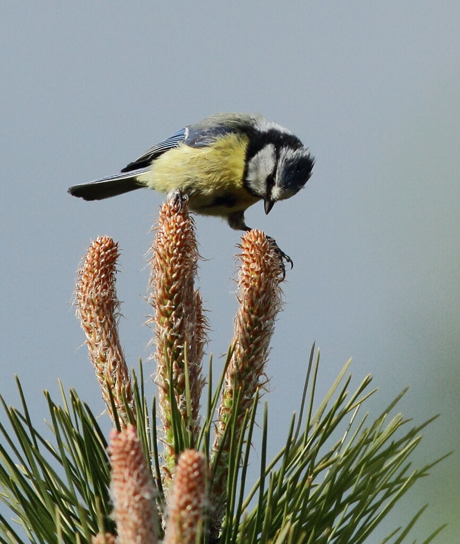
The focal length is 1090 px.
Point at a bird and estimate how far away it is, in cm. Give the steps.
Location: (216, 167)
Edges: (68, 189), (314, 159)
Apparent span = √((314 − 68)² + (189 − 159)²) = 248 px
Physical span ≈ 10.8 cm
Depth = focal length × physical span ÷ apparent span = 1090 × 10.8 ÷ 248 = 47.5 cm
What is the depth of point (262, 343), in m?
0.284
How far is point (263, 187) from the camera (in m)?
0.468
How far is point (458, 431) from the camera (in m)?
0.427
